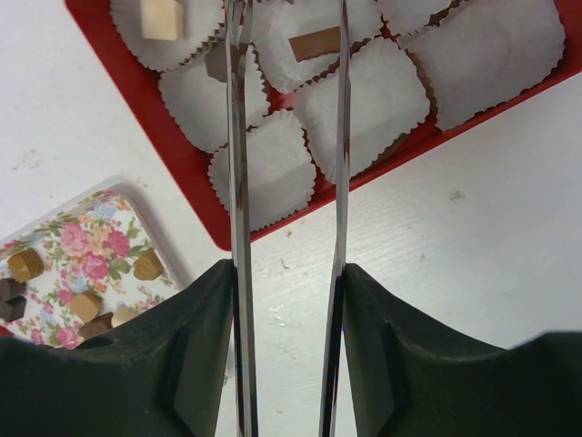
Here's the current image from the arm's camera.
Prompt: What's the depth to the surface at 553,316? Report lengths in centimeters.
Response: 29.4 centimeters

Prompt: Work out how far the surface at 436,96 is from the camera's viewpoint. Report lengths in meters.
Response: 0.261 meters

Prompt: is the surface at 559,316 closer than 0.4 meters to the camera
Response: Yes

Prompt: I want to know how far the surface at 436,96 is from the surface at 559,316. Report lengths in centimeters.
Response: 19.0 centimeters

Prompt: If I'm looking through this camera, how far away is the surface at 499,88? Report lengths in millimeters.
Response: 252 millimeters

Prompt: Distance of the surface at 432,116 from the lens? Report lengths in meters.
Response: 0.265 meters

